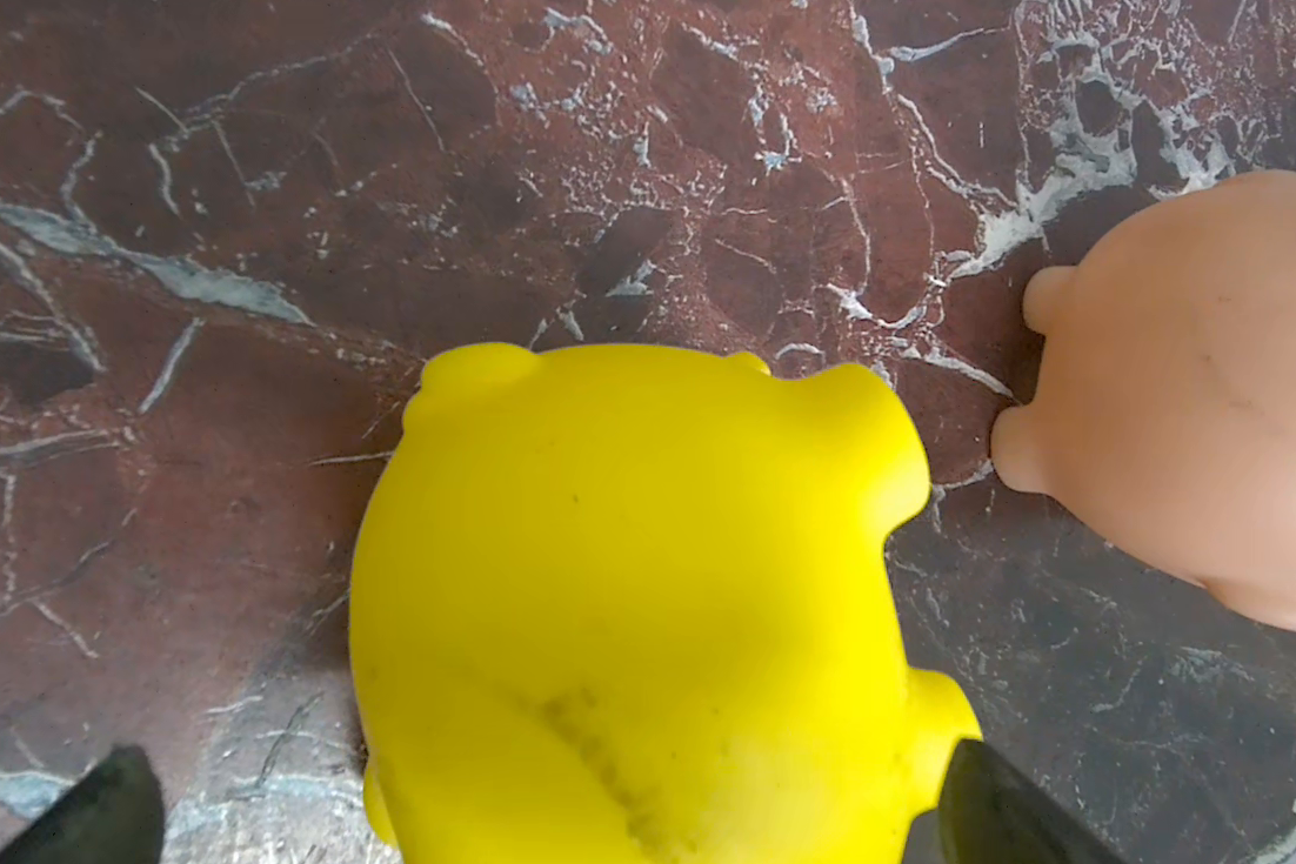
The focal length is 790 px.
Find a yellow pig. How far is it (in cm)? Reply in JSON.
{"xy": [630, 664], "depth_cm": 11.7}
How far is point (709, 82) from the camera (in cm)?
23.1
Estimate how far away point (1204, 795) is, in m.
0.32
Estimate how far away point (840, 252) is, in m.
0.25
